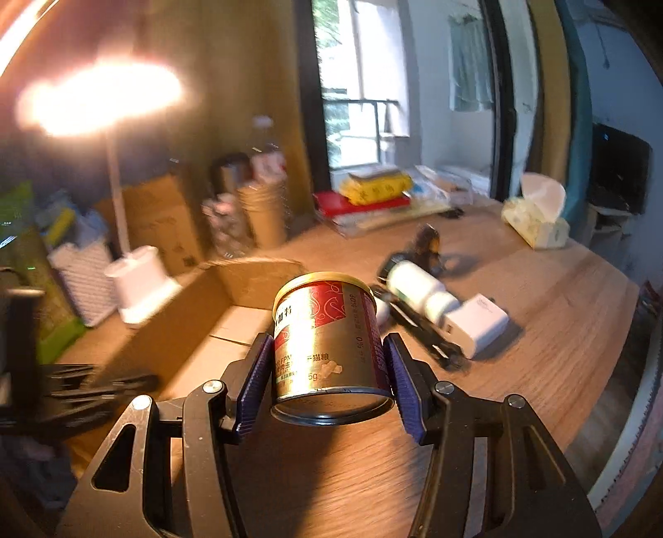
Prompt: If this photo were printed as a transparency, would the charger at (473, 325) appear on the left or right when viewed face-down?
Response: Left

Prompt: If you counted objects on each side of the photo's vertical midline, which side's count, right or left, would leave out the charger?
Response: Left

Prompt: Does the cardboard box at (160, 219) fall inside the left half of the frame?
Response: Yes

